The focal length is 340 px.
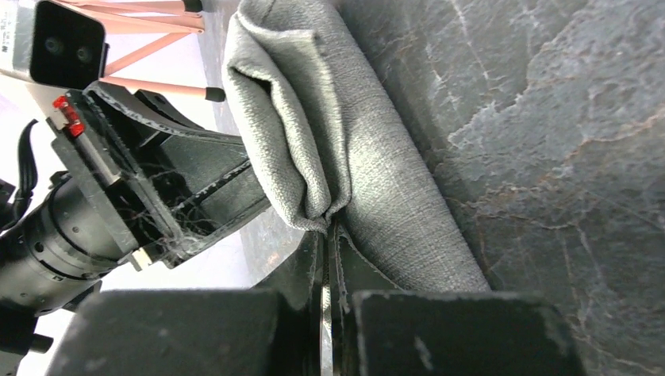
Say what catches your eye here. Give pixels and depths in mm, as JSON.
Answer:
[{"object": "cloth", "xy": [314, 157], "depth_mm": 122}]

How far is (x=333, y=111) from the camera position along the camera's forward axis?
12.5cm

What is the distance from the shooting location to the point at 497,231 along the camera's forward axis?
98 millimetres

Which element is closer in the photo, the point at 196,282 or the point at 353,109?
the point at 353,109

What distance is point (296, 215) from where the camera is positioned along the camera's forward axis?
0.124m

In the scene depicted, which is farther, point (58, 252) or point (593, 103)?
point (58, 252)

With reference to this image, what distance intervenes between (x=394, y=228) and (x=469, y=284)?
0.028 meters

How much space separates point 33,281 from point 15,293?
15mm

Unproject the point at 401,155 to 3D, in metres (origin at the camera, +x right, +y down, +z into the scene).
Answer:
(0.024, -0.011, 0.117)

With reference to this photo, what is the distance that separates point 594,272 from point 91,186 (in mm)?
196

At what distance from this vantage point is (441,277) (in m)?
0.105

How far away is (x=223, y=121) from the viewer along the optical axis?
0.544 meters

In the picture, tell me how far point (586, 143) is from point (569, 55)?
0.019 meters

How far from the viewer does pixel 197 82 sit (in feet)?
2.223

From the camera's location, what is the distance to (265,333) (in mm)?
33

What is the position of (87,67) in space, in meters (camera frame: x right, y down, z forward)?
(-0.146, -0.072, 0.203)

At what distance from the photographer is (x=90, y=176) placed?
0.535 ft

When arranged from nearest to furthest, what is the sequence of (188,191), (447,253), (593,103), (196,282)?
(593,103) → (447,253) → (188,191) → (196,282)
